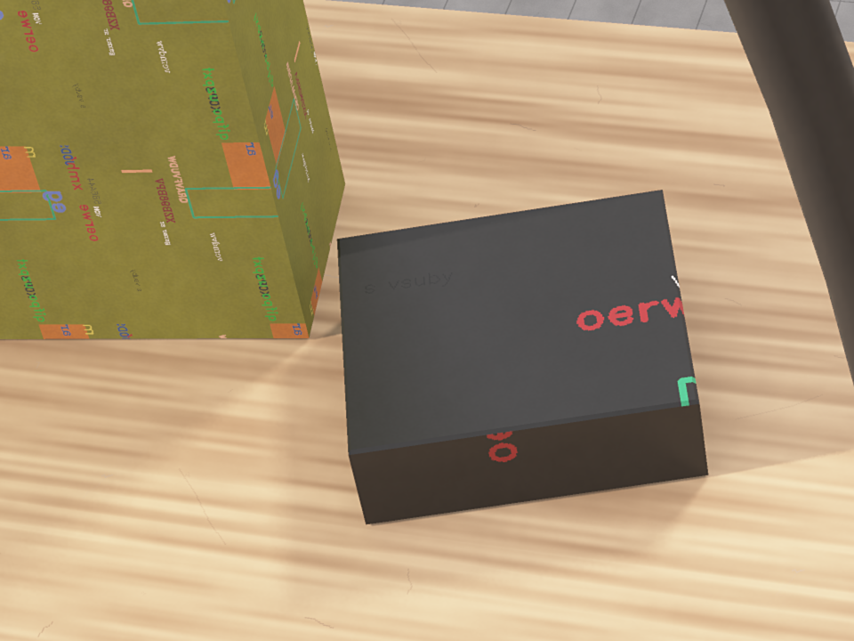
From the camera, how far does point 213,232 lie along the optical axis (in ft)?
2.333

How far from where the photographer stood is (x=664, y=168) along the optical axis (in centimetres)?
75.9

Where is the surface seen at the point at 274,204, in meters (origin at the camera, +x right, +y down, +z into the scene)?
(-0.037, -0.028, 0.701)

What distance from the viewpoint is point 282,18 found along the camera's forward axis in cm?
70.9

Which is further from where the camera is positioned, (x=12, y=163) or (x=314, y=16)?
(x=314, y=16)

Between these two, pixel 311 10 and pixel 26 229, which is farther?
pixel 311 10

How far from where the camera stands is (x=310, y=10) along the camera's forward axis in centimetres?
82.8

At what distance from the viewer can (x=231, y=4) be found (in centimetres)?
66.4

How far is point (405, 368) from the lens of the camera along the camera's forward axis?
685mm

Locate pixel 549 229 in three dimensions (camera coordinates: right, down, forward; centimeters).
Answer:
(3.0, -2.2, 71.1)

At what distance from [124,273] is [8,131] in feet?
0.167

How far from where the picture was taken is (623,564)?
0.667m

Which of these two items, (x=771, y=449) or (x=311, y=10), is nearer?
(x=771, y=449)

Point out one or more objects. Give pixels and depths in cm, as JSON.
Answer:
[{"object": "box", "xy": [517, 359], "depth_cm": 68.2}]

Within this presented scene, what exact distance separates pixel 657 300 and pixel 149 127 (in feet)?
0.414

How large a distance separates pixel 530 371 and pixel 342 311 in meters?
0.052

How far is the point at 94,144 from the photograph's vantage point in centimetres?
69.5

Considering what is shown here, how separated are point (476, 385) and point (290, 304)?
0.225ft
